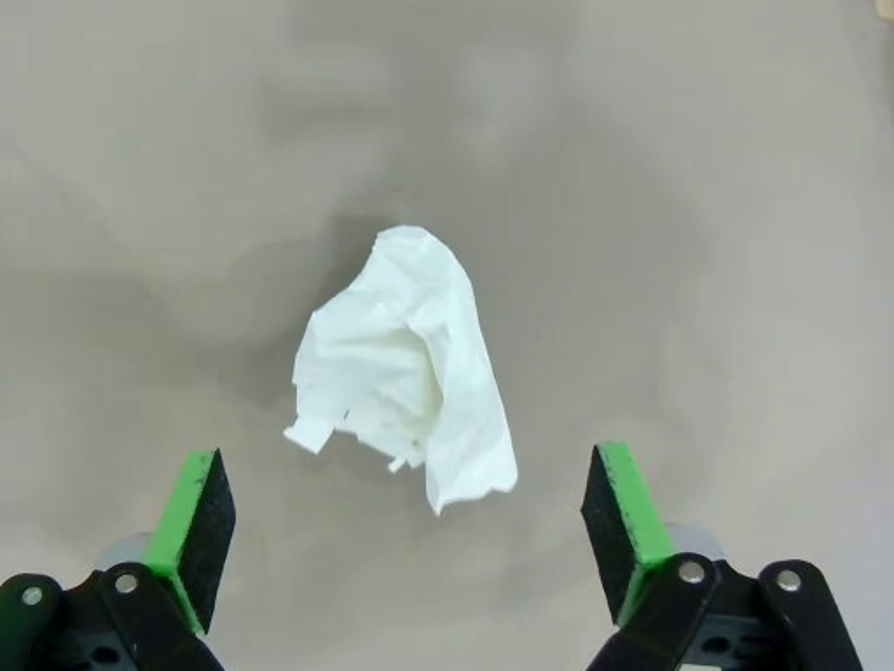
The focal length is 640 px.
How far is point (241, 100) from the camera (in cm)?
16.8
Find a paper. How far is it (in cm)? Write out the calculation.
Location: (393, 373)
Endpoints: (296, 402), (485, 351)
Size in the image = √((485 − 296)² + (402 − 351)²) = 196 px
Real size ≈ 5.3 cm
Distance = focal length × real size / size in the image = 640 × 5.3 / 196 = 17.3 cm
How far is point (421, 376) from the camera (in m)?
0.161
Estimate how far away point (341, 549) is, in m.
0.205
